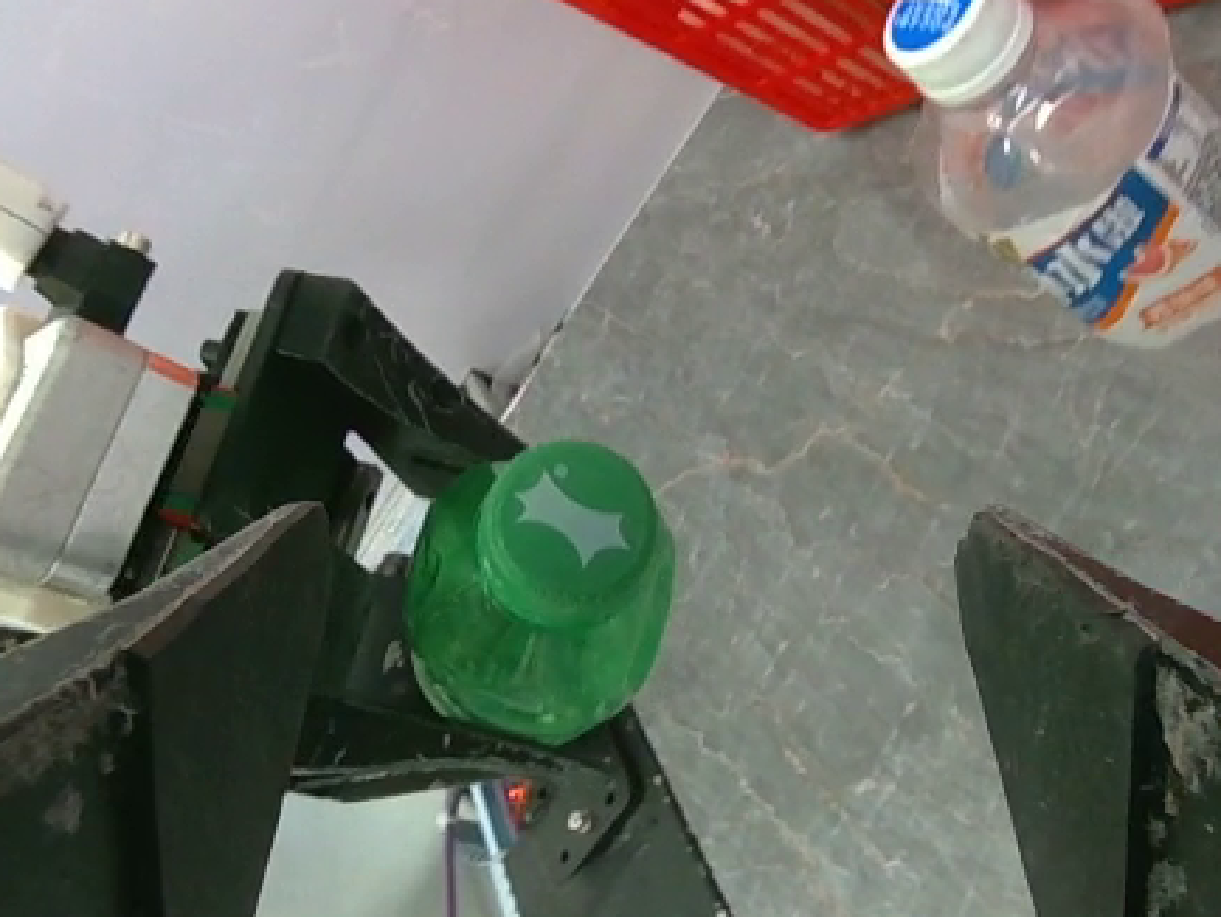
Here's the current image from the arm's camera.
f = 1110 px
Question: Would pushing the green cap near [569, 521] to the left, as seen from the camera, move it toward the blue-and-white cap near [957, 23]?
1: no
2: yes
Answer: 1

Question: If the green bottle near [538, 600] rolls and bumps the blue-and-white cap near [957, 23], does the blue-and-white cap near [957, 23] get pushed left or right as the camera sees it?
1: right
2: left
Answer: 1

